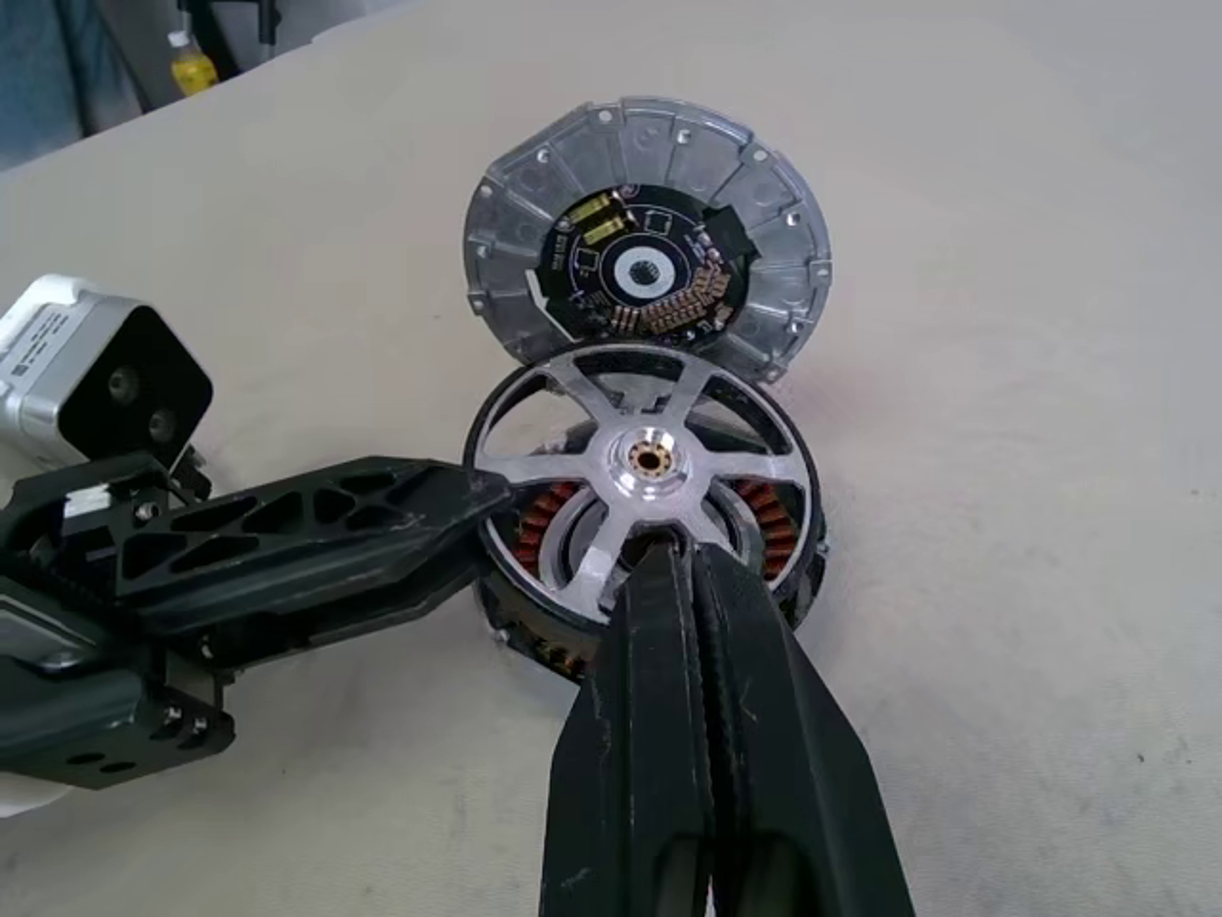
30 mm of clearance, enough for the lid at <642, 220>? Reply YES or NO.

NO

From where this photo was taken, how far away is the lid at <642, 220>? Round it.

About 7 in.

